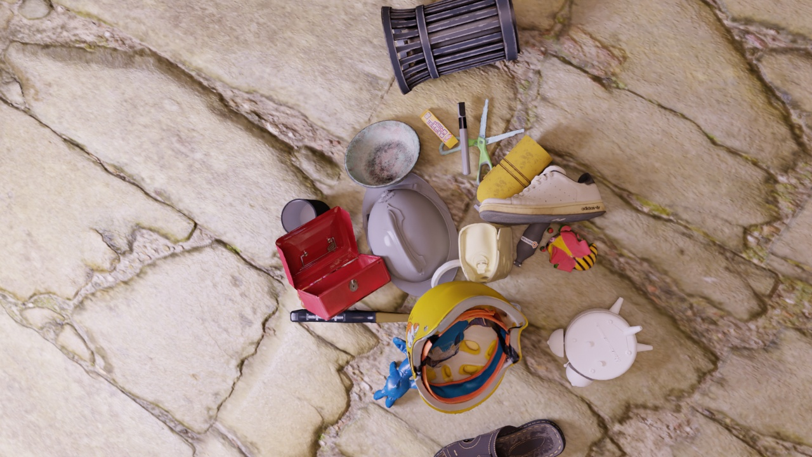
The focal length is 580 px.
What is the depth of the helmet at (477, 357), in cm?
102.9
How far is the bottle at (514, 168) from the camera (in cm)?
110.3
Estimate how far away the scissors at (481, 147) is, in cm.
114.2
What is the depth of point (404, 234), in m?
1.073
